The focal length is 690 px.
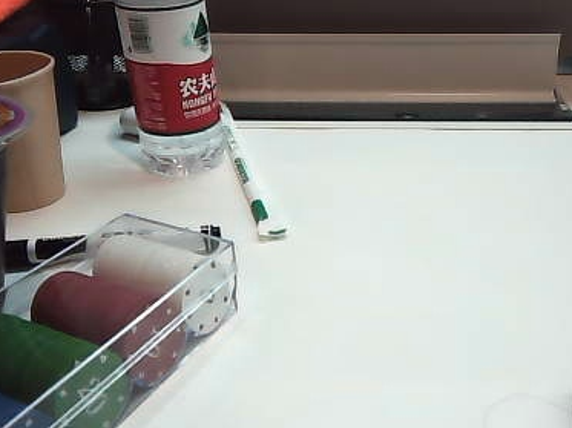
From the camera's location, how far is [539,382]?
0.319 metres

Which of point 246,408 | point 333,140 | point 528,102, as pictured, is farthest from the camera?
point 528,102

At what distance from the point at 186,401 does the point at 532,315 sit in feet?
0.610

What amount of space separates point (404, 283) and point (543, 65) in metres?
0.374

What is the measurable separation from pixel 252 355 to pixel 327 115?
1.105 feet

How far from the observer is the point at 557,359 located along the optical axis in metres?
0.332

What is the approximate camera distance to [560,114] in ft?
2.026

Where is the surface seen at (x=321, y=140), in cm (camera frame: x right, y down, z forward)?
(3.0, -6.2, 59.1)

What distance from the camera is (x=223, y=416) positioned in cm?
31.3

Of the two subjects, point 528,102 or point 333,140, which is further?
point 528,102

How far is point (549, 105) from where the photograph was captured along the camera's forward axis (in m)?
0.639

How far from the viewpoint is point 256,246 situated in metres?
0.441

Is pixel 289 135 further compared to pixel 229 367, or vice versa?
pixel 289 135

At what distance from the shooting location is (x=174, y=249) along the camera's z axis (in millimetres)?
366

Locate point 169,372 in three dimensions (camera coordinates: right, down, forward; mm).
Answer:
(-56, 76, 339)

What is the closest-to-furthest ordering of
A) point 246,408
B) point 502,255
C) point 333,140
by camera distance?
1. point 246,408
2. point 502,255
3. point 333,140

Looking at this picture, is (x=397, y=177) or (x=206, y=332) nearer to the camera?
(x=206, y=332)

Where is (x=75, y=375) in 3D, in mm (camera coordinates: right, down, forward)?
(-84, 65, 286)

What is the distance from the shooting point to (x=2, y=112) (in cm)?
34.0

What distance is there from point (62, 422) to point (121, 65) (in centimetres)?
45.6

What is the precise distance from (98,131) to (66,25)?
114mm

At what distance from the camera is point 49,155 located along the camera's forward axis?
0.495 metres
